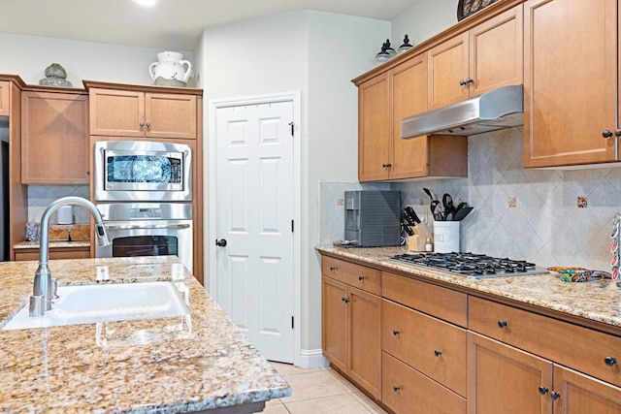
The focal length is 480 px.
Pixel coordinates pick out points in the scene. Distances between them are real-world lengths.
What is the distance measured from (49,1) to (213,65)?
48.2 inches

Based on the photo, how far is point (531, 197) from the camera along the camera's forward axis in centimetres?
248

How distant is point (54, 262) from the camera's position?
2.45 meters

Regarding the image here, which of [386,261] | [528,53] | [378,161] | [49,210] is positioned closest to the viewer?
[49,210]

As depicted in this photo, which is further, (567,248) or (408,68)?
(408,68)

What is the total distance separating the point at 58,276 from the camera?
6.63 feet

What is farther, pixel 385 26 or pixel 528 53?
pixel 385 26

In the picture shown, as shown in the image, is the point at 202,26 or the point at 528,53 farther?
the point at 202,26

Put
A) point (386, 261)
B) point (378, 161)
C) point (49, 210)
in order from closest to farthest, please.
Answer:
point (49, 210)
point (386, 261)
point (378, 161)

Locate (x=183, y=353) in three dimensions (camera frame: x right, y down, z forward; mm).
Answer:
(-271, 313, 1022)

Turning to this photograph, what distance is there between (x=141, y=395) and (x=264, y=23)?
3.40m

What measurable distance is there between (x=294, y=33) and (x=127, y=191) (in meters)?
1.79

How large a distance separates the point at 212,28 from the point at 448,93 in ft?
7.04

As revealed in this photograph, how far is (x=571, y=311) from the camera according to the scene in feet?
4.92

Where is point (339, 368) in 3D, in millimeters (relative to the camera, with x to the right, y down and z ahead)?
(202, 1142, 3369)

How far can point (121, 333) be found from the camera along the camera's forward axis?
118 cm

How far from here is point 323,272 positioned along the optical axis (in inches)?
141

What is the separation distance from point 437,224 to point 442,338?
95 cm

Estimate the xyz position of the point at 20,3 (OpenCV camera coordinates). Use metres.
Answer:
(-2.10, -1.48, 3.47)

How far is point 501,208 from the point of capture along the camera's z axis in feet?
8.84

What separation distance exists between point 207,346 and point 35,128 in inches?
143

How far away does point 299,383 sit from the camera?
3287 millimetres

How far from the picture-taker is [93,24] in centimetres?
389
